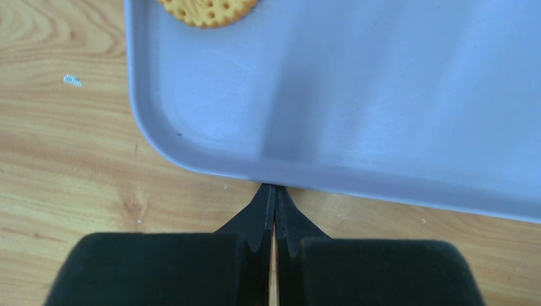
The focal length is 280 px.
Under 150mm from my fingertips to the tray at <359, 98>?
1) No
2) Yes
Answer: 2
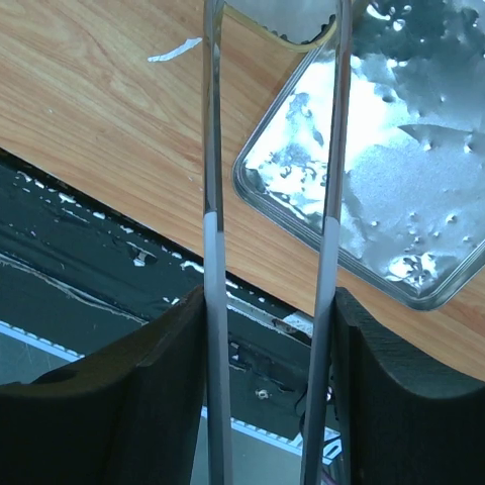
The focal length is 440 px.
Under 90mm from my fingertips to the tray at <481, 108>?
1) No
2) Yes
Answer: 1
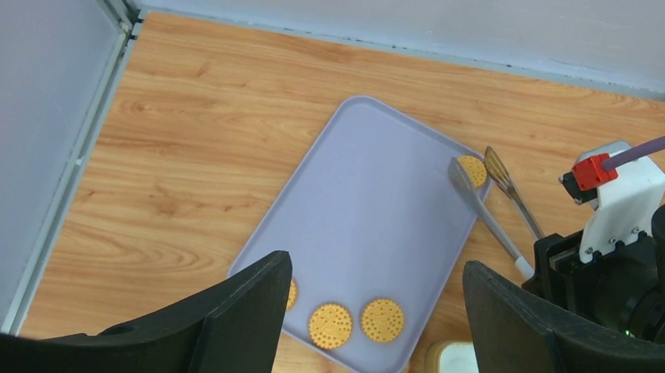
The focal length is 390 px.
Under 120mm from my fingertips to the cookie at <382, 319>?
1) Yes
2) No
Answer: 2
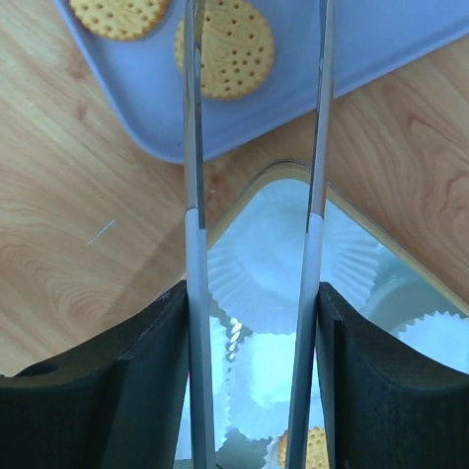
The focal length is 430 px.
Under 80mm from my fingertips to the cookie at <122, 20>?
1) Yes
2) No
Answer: 2
